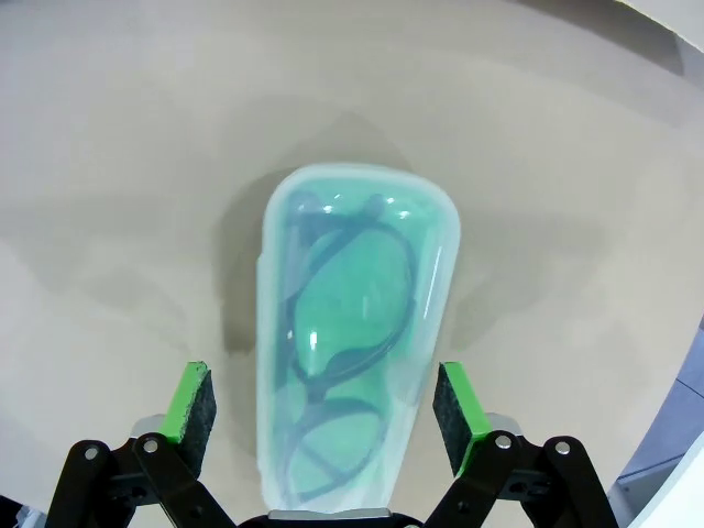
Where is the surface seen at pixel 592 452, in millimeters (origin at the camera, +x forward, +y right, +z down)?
(214, 161, 122)

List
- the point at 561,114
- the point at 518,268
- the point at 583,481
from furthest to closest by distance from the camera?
the point at 518,268 → the point at 561,114 → the point at 583,481

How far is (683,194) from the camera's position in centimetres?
14.6

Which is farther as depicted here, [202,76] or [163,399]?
[163,399]

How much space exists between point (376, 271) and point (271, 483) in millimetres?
126

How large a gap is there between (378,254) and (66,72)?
0.464ft

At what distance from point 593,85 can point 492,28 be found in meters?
0.049

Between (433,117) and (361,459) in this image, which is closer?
(433,117)

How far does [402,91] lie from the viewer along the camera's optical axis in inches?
4.97

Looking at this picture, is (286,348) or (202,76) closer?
(202,76)

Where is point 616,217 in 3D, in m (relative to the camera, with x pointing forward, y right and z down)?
(0.149, 0.117, -0.024)

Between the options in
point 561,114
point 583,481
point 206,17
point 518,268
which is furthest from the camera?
point 518,268

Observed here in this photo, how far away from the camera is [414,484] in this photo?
0.205 meters

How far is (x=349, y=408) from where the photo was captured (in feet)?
0.530

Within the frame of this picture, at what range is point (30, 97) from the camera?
0.112m

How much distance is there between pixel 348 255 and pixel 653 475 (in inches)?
31.67

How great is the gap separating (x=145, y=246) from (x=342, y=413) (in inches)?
4.16

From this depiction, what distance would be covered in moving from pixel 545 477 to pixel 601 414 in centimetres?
15.6

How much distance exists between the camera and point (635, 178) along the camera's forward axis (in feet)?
0.466

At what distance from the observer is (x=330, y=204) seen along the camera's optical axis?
0.437 feet

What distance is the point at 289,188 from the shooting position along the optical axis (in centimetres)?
13.1

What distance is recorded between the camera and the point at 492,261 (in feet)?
0.501

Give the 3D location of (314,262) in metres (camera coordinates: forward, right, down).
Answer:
(0.139, -0.014, -0.003)
